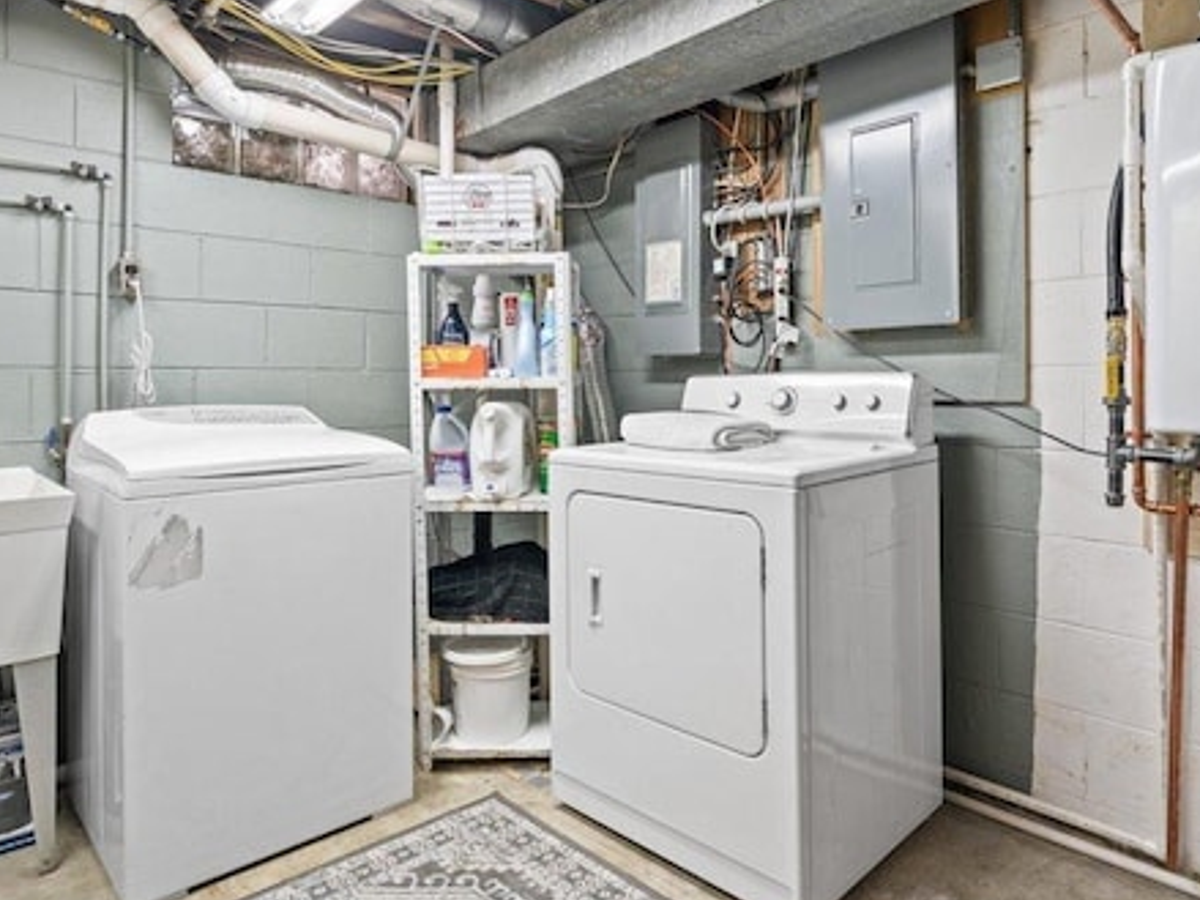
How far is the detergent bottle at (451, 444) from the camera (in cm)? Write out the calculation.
Opposite edges: (447, 398), (450, 490)
Actual size ~ 31.1 cm
Size in the image = sqrt((450 - 447)**2 + (490 - 398)**2) = 92 px
Focal length ~ 800 px
Depth = focal length * actual size / size in the image = 800 * 31.1 / 92 = 270.4 cm
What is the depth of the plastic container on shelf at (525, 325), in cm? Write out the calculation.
Opposite edges: (528, 285), (528, 377)
Actual size ~ 31.6 cm
Size in the image = 377 - 285 = 92 px
Depth = focal length * actual size / size in the image = 800 * 31.6 / 92 = 274.8 cm
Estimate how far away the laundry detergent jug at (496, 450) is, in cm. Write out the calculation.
Opposite edges: (501, 400), (499, 500)
Actual size ~ 33.2 cm
Size in the image = sqrt((501 - 499)**2 + (500 - 400)**2) = 100 px
Depth = focal length * actual size / size in the image = 800 * 33.2 / 100 = 265.6 cm
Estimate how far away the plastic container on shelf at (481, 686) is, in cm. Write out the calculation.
Opposite edges: (490, 637), (491, 748)
Actual size ~ 35.3 cm
Size in the image = sqrt((491 - 490)**2 + (748 - 637)**2) = 111 px
Depth = focal length * actual size / size in the image = 800 * 35.3 / 111 = 254.4 cm
